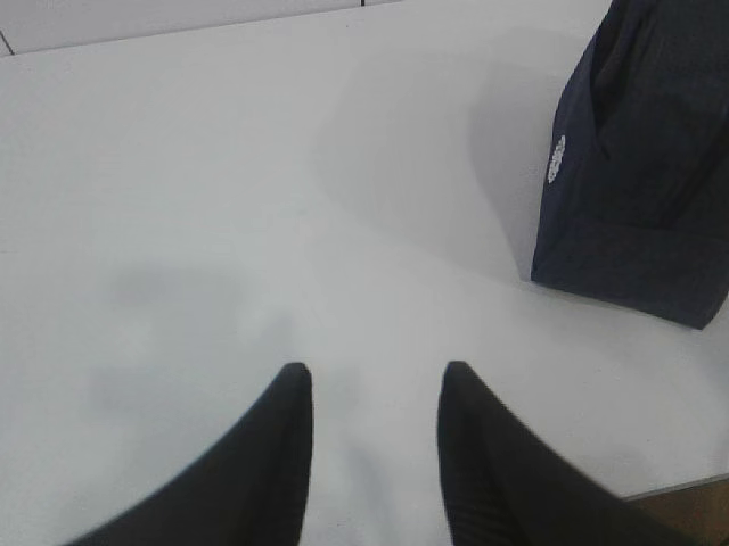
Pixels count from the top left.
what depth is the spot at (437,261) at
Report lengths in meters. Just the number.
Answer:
0.437
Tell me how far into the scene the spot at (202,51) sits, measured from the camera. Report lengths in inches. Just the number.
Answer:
24.3
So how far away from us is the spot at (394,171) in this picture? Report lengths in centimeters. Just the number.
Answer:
49.7
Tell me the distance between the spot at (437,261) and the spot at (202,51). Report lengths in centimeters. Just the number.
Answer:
37.4
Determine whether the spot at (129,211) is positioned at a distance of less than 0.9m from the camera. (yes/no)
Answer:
Yes
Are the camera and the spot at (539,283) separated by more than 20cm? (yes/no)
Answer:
Yes
